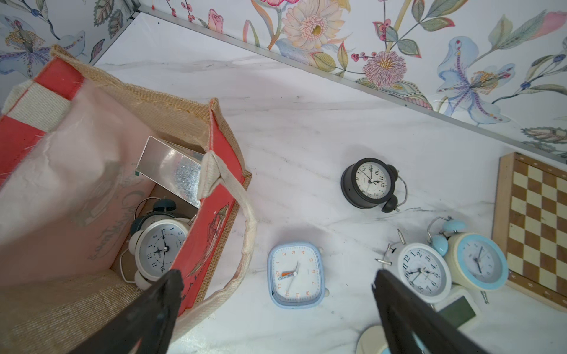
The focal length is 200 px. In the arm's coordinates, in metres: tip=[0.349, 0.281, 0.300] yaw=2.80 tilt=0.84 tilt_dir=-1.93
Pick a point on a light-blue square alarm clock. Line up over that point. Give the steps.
Light-blue square alarm clock: at (296, 274)
Spot straight below the gripper: (275, 261)
Gap right in the image ~ 0.035 m
Gap up in the image ~ -0.018 m
Image right, in the arm's axes = (cos(yaw), sin(yaw)) = (cos(2.80), sin(2.80)) = (-0.942, 0.335)
Image up, in the arm's axes = (-sin(yaw), cos(yaw)) = (-0.335, -0.942)
Move = gap right * image right + gap up * image up = 0.035 * (-0.942, 0.335) + (-0.018) * (-0.335, -0.942) = (-0.027, 0.029) m
Target = tip + move = (0.349, 0.281) + (-0.027, 0.029) = (0.322, 0.310) m
Length of the move = sqrt((-0.027)**2 + 0.029**2) = 0.040 m
Already lined up (within 0.02 m)? 0.040 >= 0.02, so no
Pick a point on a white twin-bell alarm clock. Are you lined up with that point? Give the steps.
White twin-bell alarm clock: at (160, 245)
Spot straight below the gripper: (275, 261)
Gap right in the image ~ -0.157 m
Gap up in the image ~ 0.018 m
Image right, in the arm's axes = (cos(yaw), sin(yaw)) = (cos(2.80), sin(2.80)) = (-0.942, 0.335)
Image up, in the arm's axes = (-sin(yaw), cos(yaw)) = (-0.335, -0.942)
Move = gap right * image right + gap up * image up = -0.157 * (-0.942, 0.335) + 0.018 * (-0.335, -0.942) = (0.142, -0.070) m
Target = tip + move = (0.349, 0.281) + (0.142, -0.070) = (0.491, 0.211) m
Length of the move = sqrt(0.142**2 + (-0.070)**2) = 0.158 m
Lined up (within 0.02 m)? 0.158 >= 0.02, so no
